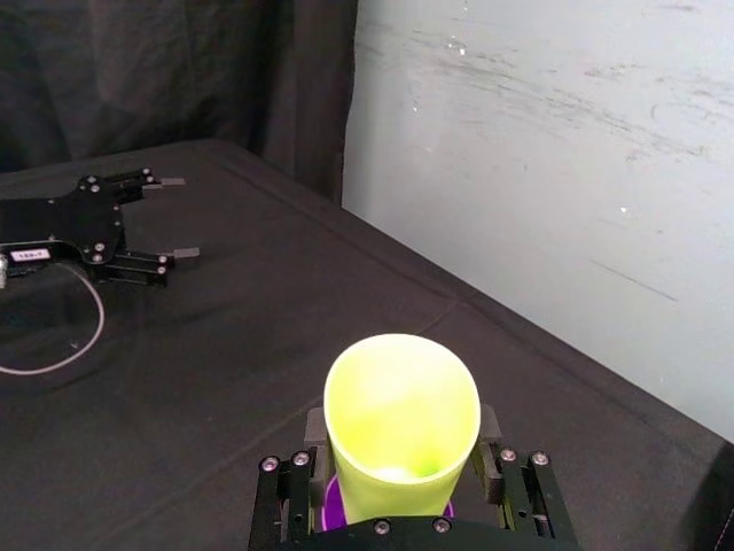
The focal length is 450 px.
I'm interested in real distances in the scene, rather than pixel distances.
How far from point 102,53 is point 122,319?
0.446 metres

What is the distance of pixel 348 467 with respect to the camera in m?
0.150

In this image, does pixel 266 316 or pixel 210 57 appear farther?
pixel 210 57

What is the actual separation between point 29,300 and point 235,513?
1.024ft

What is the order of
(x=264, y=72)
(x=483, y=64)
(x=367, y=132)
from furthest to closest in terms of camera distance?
(x=367, y=132)
(x=264, y=72)
(x=483, y=64)

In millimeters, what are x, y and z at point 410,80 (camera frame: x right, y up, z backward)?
(69, 364, -812)

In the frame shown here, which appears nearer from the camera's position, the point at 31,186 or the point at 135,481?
the point at 135,481

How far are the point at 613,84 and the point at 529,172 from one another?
0.164 metres

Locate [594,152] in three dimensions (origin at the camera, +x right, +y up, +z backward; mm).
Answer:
(305, 179, -613)

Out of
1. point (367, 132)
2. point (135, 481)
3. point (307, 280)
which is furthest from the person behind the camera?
point (367, 132)

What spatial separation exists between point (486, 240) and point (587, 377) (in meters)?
0.424

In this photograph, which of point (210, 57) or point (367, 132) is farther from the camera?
point (367, 132)

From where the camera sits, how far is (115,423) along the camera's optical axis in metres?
0.336

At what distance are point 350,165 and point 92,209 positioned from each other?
2.401 ft

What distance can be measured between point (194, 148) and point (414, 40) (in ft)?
1.380

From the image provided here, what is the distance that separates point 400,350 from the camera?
6.91 inches

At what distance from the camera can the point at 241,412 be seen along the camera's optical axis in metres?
0.352

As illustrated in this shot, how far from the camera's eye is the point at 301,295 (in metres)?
0.474

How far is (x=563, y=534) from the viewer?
0.131 m

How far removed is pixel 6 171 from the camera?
0.656 metres

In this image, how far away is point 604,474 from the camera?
33.2 cm

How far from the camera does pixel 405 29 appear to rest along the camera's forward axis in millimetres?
782

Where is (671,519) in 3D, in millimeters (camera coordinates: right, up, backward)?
(207, -163, -309)
